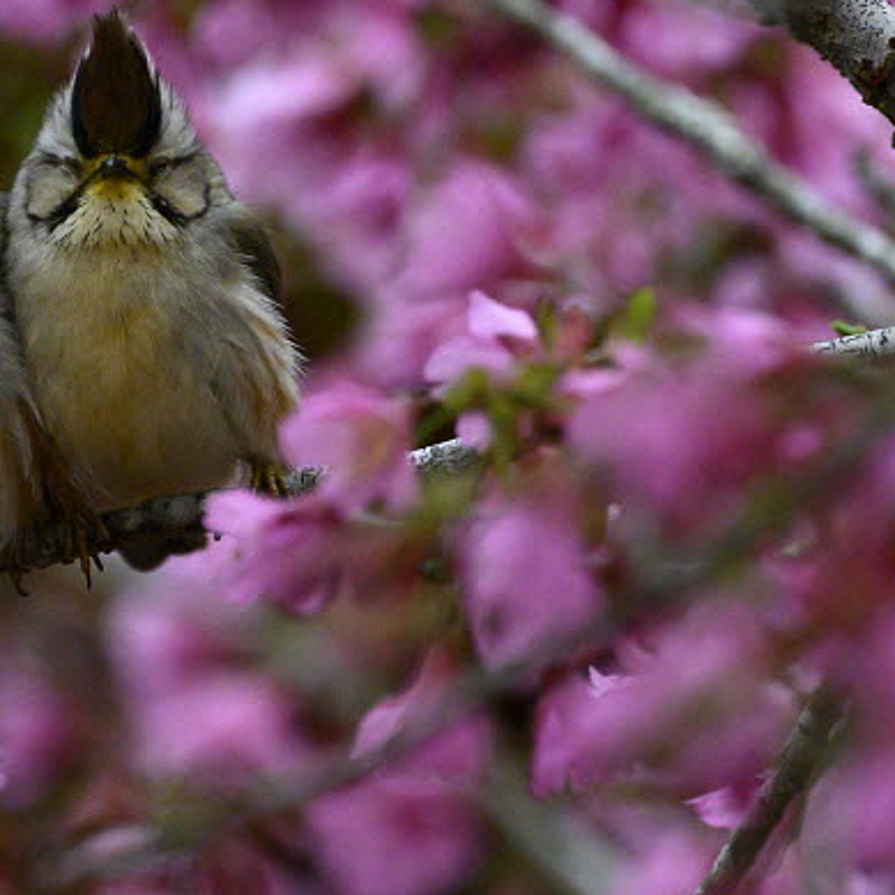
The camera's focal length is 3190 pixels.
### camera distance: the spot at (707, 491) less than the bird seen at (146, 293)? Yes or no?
Yes.

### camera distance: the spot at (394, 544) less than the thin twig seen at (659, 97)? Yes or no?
Yes.

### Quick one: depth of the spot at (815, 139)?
Depth: 74.1 centimetres.

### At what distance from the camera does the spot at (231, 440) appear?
Estimated at 63.8 centimetres.

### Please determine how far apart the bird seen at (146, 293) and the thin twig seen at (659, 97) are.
The distance is about 11.6 centimetres.

